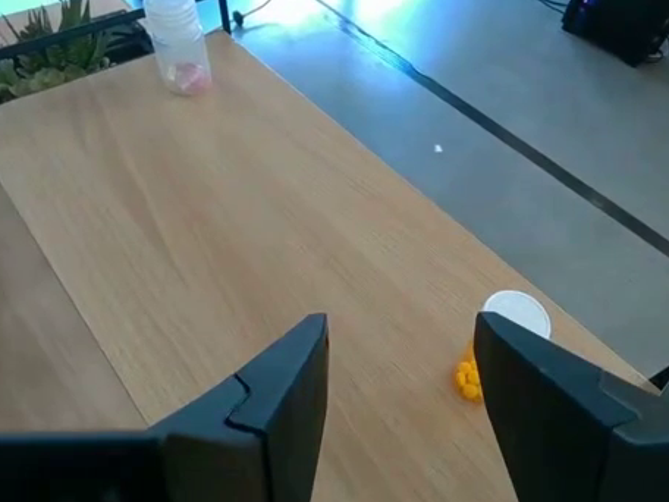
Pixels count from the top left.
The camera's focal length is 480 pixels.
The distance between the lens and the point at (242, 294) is 25.0 cm.
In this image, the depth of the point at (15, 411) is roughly 35.1 cm.
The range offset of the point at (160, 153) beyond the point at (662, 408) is 24.7 cm.
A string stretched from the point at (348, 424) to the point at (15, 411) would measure 27.3 cm.
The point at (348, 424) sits 21.3 cm from the camera.
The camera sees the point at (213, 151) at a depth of 31.1 cm.
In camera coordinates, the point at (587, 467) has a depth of 6.2 cm.
